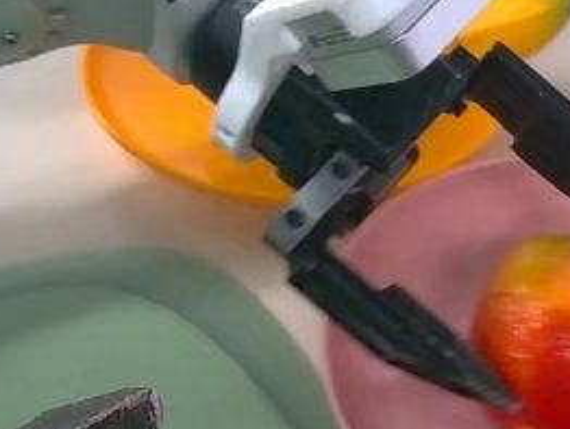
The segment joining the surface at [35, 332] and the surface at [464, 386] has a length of 15.4 centimeters.
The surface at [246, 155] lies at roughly 25.9 centimeters from the camera.
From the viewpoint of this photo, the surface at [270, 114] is 24.5 centimeters away.
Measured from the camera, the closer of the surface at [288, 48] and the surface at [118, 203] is the surface at [288, 48].
